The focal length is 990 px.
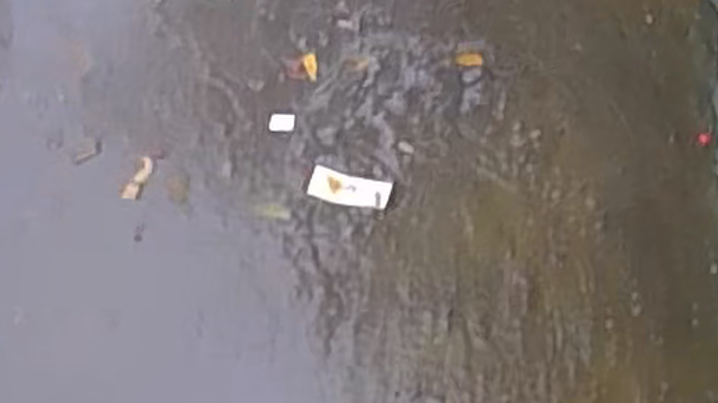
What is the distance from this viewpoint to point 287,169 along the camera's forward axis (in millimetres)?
1460

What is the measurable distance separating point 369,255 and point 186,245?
0.253m

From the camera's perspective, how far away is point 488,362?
1301mm

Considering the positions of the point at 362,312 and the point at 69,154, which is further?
the point at 69,154

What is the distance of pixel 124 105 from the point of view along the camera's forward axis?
60.30 inches

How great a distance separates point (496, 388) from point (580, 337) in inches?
5.20

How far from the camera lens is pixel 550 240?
1366 mm

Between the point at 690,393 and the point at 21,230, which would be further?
the point at 21,230

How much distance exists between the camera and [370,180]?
1437 millimetres

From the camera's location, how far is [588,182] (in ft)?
4.592

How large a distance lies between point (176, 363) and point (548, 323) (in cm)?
49.1

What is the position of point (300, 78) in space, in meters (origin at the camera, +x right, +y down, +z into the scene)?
(-0.088, -0.189, 1.523)

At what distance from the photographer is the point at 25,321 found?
139.5 centimetres

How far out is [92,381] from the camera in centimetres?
134.7

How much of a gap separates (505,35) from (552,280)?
42.1 centimetres

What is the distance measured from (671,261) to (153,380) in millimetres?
708

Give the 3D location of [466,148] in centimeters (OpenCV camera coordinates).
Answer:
(15.9, -7.8, 144.9)

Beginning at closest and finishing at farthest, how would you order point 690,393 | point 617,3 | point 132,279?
point 690,393
point 132,279
point 617,3

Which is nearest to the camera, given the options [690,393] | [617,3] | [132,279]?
[690,393]

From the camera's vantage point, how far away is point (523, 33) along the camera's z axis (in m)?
1.530

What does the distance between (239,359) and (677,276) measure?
0.598m

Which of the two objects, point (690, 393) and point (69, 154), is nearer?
point (690, 393)

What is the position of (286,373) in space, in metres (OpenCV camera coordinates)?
(-0.092, 0.223, 1.323)
